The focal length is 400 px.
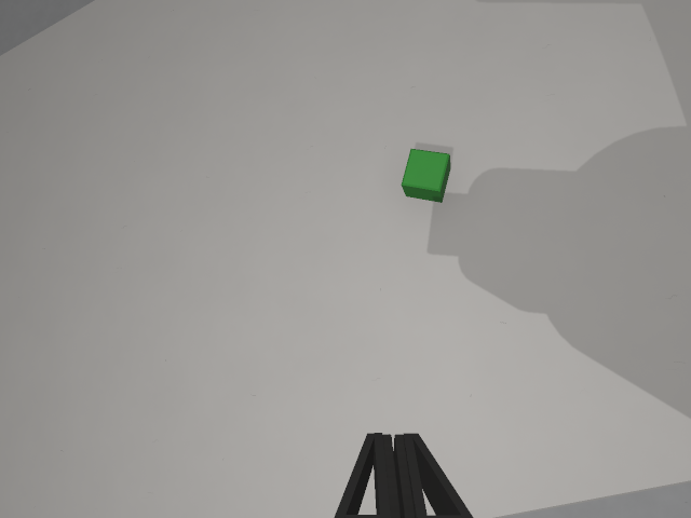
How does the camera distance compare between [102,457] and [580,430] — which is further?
[102,457]

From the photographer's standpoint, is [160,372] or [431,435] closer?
[431,435]

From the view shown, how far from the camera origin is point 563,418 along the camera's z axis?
31.1cm

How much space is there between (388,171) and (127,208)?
310 mm

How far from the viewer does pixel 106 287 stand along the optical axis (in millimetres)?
459

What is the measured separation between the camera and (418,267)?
36.3 centimetres

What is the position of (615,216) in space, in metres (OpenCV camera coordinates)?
(0.220, -0.035, 0.325)

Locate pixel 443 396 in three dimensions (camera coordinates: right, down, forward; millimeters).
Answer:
(83, 117, 338)

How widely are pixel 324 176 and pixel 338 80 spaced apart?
0.106 metres

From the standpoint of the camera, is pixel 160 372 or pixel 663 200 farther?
pixel 160 372

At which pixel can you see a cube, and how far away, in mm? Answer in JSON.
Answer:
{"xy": [427, 175], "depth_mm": 340}

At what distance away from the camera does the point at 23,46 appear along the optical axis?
0.577 metres

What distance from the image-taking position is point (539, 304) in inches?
12.97

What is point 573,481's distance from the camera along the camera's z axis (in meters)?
0.302

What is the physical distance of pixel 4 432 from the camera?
463mm

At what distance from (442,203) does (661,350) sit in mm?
202

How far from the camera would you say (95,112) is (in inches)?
20.18

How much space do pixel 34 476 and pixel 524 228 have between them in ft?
1.882
